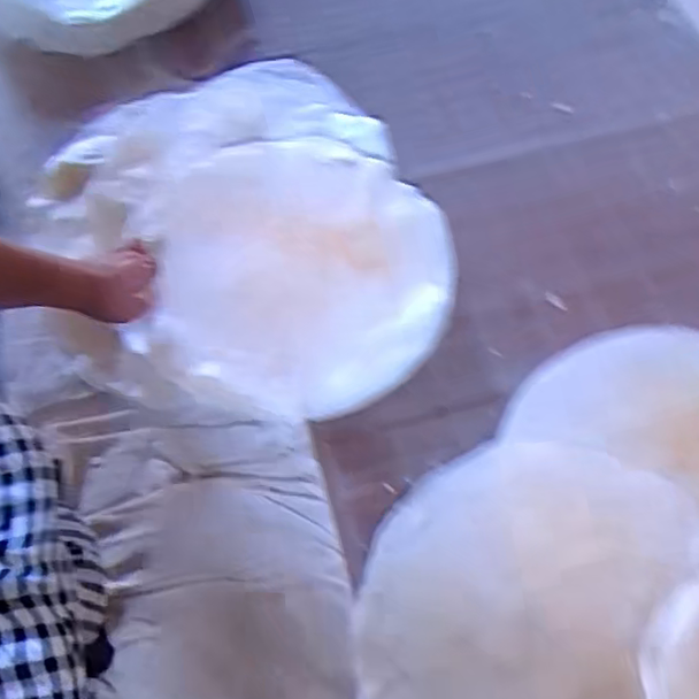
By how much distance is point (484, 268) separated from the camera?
0.841 metres

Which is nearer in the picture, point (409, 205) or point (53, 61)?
point (409, 205)

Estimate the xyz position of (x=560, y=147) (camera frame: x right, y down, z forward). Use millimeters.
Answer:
(290, -277, 986)

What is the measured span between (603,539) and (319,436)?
0.976ft

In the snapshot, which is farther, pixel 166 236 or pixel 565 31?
pixel 565 31

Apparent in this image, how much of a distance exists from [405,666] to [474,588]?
9.3cm

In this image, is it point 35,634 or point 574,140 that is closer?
point 35,634

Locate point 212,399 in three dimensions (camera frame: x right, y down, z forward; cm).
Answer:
(-14.4, 5.3, 75.3)

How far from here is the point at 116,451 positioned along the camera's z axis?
2.535 feet

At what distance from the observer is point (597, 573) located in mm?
671

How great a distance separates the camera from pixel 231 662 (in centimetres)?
65.0

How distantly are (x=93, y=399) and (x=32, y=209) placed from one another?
312 millimetres

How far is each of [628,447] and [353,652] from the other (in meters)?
0.350

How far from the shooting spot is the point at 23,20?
118.1cm

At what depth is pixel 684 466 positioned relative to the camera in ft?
2.392

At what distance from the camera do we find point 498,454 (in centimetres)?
74.2

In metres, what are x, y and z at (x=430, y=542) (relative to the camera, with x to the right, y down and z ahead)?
(0.078, 0.186, 0.691)

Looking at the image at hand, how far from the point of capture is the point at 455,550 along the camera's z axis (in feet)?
2.246

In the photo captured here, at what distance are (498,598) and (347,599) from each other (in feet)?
0.455

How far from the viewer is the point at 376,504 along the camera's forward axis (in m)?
0.714

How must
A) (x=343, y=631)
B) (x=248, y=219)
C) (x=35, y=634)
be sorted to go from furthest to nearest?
(x=248, y=219) > (x=343, y=631) > (x=35, y=634)

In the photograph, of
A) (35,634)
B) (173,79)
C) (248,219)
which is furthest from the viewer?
(173,79)

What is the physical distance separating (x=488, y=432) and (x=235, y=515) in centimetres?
27.5
